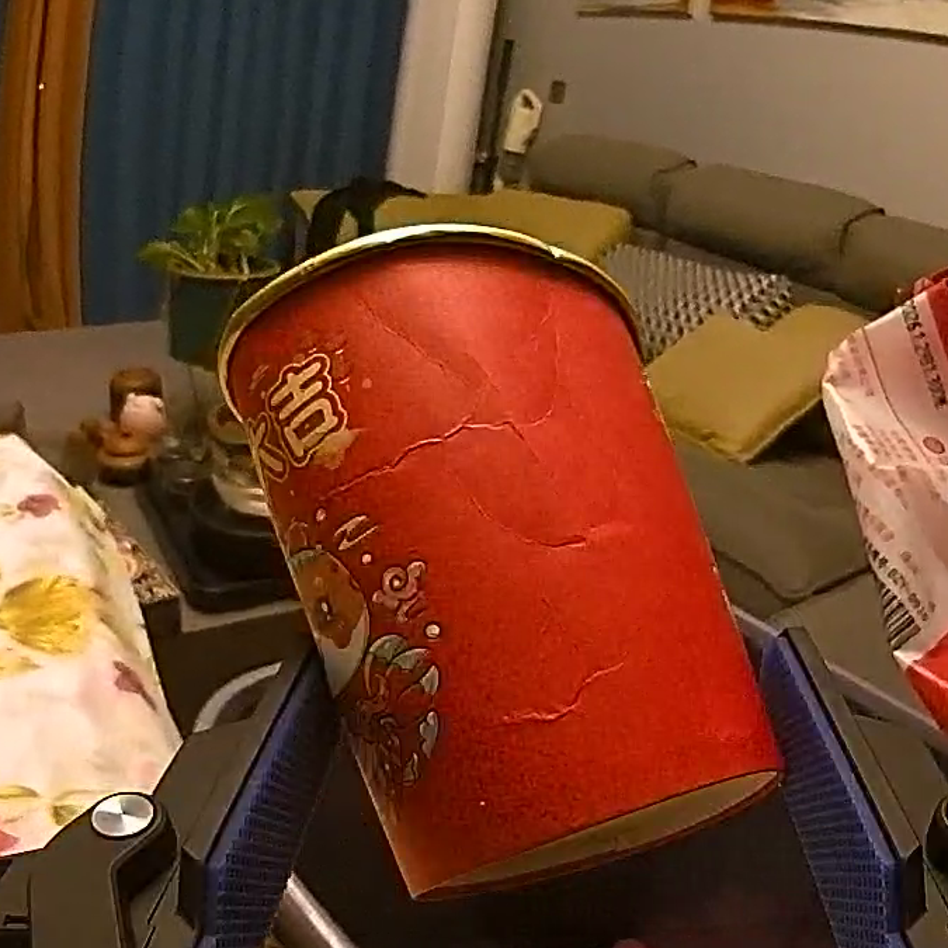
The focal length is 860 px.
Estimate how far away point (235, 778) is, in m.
0.080
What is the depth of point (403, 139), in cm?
327.2
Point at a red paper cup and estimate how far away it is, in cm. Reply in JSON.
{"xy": [489, 530], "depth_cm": 9.6}
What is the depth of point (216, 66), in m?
2.850
